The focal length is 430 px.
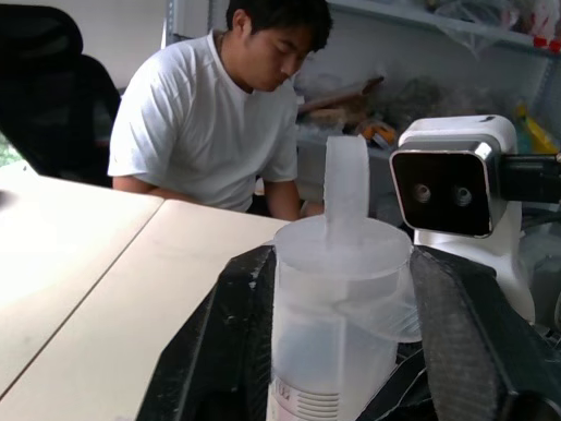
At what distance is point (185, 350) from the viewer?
0.067 m

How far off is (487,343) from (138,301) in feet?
1.428

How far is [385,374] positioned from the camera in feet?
0.393

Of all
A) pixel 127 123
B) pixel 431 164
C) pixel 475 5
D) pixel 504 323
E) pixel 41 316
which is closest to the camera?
pixel 504 323

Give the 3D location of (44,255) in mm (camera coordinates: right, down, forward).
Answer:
(-267, 52, 492)

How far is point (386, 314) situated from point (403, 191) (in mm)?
81

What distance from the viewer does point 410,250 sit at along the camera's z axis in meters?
0.118

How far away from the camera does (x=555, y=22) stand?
1.344 meters

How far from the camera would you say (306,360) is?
0.378ft

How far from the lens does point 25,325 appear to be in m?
0.390

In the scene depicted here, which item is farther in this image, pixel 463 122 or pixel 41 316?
pixel 41 316

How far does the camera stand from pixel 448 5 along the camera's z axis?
1349mm

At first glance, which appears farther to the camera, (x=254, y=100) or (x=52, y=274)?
(x=254, y=100)

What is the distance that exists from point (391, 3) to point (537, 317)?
1374 mm

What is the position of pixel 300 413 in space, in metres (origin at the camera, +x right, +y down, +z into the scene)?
(0.006, 0.060, 0.123)

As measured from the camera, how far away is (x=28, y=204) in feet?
1.945

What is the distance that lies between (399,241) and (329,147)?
3.5cm
